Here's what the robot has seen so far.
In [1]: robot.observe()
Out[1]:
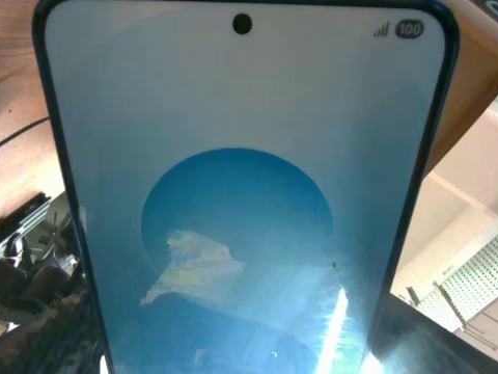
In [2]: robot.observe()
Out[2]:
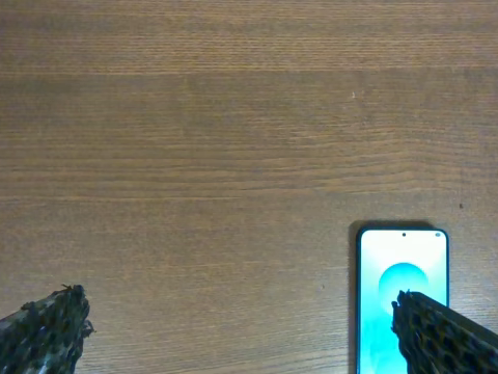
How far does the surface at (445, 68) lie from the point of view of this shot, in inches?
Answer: 11.8 inches.
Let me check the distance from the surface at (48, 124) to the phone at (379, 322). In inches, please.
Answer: 12.4 inches.
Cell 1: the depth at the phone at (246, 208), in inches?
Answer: 3.0 inches.
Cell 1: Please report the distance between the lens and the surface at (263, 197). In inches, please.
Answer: 3.0 inches.
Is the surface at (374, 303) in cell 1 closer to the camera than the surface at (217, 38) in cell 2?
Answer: Yep.
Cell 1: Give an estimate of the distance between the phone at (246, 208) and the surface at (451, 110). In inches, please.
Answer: 37.5 inches.
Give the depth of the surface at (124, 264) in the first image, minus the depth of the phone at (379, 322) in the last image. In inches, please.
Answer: -7.7 inches.
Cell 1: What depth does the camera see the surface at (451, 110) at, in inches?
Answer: 33.6 inches.
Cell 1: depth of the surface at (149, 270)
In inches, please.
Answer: 3.2 inches.
